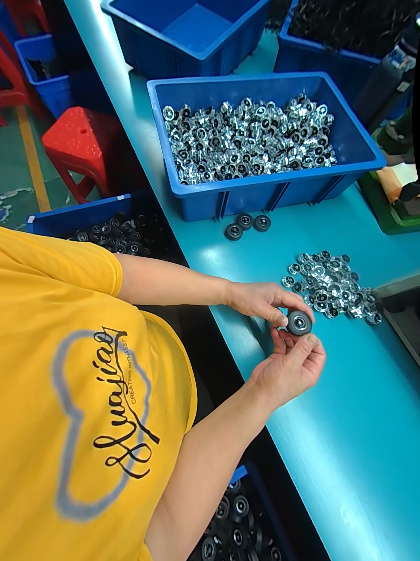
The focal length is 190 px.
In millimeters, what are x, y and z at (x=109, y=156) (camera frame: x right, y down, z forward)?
(-485, -597, 903)

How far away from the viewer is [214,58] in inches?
21.12

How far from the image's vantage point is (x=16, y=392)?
13.1cm

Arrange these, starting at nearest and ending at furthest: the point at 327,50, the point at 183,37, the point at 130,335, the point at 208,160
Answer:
the point at 130,335
the point at 208,160
the point at 327,50
the point at 183,37

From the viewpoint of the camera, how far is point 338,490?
30.0cm

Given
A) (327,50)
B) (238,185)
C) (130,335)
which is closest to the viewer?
(130,335)

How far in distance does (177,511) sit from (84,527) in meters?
0.136

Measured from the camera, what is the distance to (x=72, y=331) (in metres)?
0.176

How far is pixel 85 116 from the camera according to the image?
919mm

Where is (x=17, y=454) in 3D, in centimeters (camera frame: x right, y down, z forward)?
(-12.1, 10.9, 11.7)

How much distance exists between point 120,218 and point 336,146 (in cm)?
67.9

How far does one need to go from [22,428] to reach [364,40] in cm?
104.6

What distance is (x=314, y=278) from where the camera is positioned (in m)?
0.395

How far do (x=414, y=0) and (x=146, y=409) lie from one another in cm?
114.3

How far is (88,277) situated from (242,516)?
64.4 cm

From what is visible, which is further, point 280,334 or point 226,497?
point 226,497

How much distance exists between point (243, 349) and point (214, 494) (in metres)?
0.191

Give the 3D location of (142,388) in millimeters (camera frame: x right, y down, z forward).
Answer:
(-78, 124, 216)

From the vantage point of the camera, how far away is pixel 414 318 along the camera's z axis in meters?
0.406

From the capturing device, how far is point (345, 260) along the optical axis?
0.433m

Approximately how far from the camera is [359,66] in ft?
1.900

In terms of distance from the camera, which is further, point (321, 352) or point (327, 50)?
point (327, 50)
